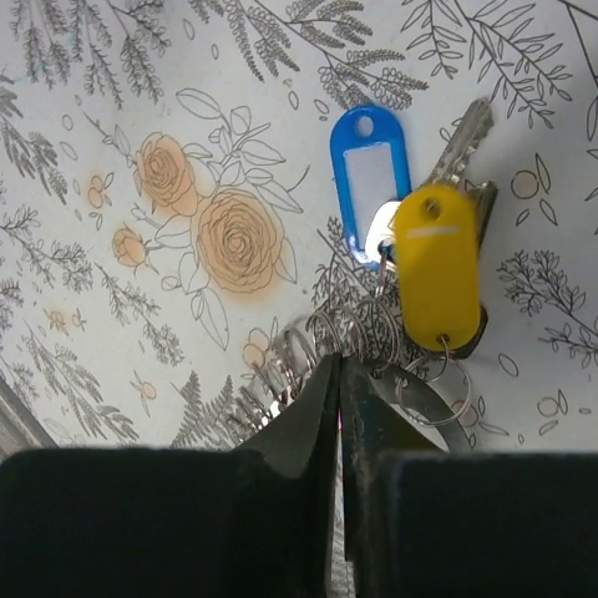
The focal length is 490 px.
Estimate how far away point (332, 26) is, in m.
0.142
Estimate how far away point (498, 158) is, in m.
0.131
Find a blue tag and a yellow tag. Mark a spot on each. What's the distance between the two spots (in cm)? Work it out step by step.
Blue tag: pixel (366, 142), depth ≈ 14.4 cm
Yellow tag: pixel (435, 218), depth ≈ 13.2 cm
Offset in the image plane ≈ 3.1 cm
Depth offset = 14.4 - 13.2 = 1.2 cm
Distance = √(offset in the image plane² + depth offset²) = √(3.1² + 1.2²) = 3.3 cm
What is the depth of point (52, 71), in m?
0.197
